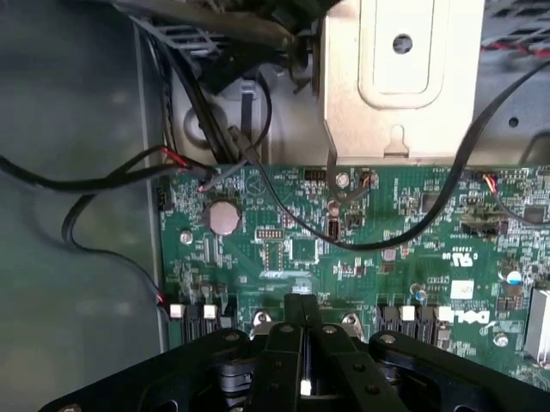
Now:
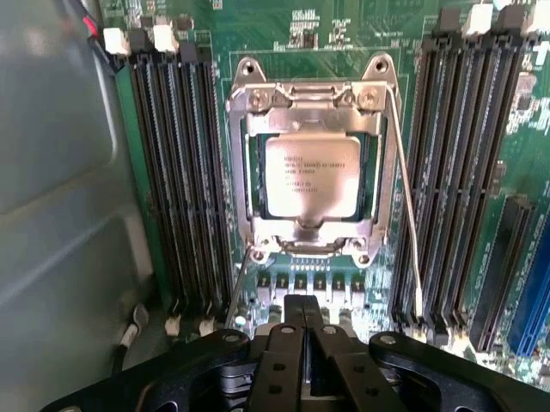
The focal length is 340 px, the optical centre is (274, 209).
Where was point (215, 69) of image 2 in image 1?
[239, 316]
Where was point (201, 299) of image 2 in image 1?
out of view
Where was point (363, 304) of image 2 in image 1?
out of view
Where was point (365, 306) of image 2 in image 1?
out of view
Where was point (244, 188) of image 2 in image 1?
hidden
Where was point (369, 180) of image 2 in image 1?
hidden
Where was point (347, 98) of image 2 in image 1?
hidden
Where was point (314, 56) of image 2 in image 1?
hidden
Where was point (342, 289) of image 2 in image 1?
out of view
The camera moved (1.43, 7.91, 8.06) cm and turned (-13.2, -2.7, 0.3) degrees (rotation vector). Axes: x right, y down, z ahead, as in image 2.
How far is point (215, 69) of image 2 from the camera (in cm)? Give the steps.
Same point in image 1: (239, 316)
Lens distortion: small
With the camera's turn undone = (239, 316) rotated by (13.2, 2.7, -0.3) degrees = (257, 234)
Shift in y = 234 - 69 = 165 px
Pixels from centre = 234 - 209 = 25 px
Depth = (focal length * move down - pixels from centre * move ahead) / shift = (340 * 7.91 - 25 * 8.06) / 165 = (2689.4 - 201.5) / 165 = 2487.9 / 165 = 15.1 cm
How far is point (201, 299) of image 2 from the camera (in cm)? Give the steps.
Same point in image 1: out of view, so can't triangulate
Estimated depth: about 19.8 cm
